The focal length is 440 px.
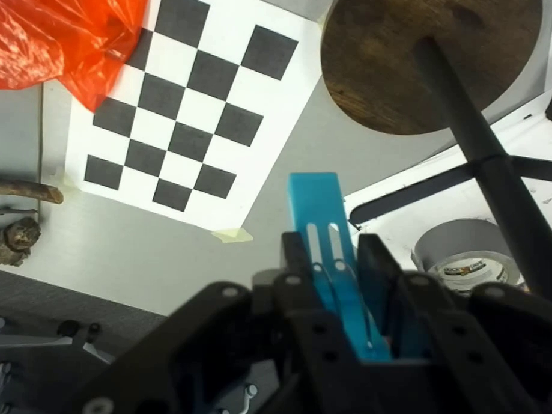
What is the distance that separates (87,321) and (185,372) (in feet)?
7.470

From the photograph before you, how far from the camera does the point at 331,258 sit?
0.573 feet

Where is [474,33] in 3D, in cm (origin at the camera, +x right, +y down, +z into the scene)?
(15.7, -13.8, 36.1)

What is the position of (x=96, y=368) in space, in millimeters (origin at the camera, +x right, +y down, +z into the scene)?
(-968, 868, 2318)

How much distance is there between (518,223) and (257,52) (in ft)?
0.859

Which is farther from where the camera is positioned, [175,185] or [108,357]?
[108,357]

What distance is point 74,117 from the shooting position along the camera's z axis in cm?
44.2

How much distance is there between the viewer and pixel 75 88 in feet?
1.311

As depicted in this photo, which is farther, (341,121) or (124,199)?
(124,199)

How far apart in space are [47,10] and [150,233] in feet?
0.941

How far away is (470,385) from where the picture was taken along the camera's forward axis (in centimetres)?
8.2

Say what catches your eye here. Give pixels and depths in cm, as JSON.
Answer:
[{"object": "light-blue clip", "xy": [315, 198], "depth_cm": 19.3}]

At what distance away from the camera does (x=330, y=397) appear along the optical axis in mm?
77

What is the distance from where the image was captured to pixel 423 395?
0.089m

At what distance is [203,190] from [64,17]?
223 mm

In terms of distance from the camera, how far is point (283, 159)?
18.43 inches

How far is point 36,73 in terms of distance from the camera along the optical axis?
0.387 meters

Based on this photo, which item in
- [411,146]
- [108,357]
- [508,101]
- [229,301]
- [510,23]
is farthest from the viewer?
[108,357]
